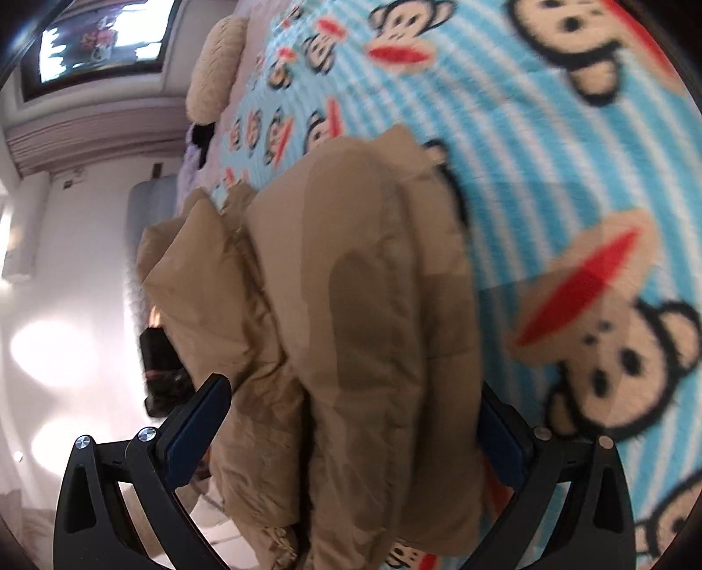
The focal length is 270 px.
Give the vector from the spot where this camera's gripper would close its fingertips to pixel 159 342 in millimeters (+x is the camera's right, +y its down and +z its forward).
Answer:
(-230, 16, 147)

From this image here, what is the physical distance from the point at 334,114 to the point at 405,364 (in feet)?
0.684

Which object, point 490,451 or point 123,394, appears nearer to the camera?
point 490,451

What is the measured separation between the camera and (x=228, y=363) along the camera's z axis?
12.2 centimetres

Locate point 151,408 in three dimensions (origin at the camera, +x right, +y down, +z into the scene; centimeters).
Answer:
(-23.4, 13.3, 24.8)

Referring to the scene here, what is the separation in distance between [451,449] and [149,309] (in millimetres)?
1759

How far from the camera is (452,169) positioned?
0.375 ft

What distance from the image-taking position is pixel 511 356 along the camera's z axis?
102 millimetres

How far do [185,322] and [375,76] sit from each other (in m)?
0.199

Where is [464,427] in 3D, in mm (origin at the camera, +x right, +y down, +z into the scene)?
(45, 48, 86)

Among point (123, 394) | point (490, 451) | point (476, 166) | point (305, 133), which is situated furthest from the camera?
point (123, 394)

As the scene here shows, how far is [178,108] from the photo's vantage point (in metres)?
1.355

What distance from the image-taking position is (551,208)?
78 millimetres

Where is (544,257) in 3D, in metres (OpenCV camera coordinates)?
(0.081, -0.017, 0.085)

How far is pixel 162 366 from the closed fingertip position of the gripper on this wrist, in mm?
265

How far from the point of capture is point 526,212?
0.293ft

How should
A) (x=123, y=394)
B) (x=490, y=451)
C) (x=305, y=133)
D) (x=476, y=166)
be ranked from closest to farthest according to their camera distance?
(x=490, y=451) < (x=476, y=166) < (x=305, y=133) < (x=123, y=394)

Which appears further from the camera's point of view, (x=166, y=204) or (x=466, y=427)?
(x=166, y=204)

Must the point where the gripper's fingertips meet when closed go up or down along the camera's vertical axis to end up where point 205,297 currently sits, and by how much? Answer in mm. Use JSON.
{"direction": "up", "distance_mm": 37}

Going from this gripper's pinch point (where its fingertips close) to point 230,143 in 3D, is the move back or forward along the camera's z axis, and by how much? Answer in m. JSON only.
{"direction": "forward", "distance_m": 0.350}

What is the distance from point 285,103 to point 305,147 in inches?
4.03

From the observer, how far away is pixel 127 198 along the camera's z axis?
5.088ft

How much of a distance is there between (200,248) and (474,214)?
0.126m

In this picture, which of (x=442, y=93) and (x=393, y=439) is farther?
(x=442, y=93)

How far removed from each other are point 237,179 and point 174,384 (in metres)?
0.382

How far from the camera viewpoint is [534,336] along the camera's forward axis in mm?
92

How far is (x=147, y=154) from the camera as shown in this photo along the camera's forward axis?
5.591ft
